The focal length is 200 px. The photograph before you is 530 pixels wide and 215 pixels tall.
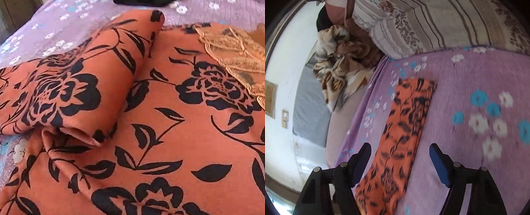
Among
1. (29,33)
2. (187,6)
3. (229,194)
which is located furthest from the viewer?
(29,33)

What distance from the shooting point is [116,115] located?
14.1 centimetres

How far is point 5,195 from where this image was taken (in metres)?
0.120

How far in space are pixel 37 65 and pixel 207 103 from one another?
206 millimetres

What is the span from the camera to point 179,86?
0.546 ft

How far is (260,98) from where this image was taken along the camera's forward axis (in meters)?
0.144

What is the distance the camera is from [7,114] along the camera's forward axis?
0.619ft

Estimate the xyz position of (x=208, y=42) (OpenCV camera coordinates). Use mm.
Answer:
(83, -80, 217)

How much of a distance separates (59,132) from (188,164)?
0.093 metres

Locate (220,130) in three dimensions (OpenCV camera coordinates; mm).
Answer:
(59, 14, 126)

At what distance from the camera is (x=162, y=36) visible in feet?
0.789

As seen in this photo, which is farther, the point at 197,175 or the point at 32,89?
the point at 32,89

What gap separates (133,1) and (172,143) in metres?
0.347

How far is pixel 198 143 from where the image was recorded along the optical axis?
0.123 metres

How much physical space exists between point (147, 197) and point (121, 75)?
0.290 ft

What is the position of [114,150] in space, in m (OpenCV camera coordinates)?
(-0.012, 0.028, 0.133)

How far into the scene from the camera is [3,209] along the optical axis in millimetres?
112

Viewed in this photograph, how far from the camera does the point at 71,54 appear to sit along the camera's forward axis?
24.2 cm

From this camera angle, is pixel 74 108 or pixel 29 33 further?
pixel 29 33

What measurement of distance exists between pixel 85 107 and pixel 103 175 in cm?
4.4

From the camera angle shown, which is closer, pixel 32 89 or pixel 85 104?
pixel 85 104

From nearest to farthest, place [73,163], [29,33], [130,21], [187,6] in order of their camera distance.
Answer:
[73,163]
[130,21]
[187,6]
[29,33]

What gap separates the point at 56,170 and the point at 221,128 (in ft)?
0.383
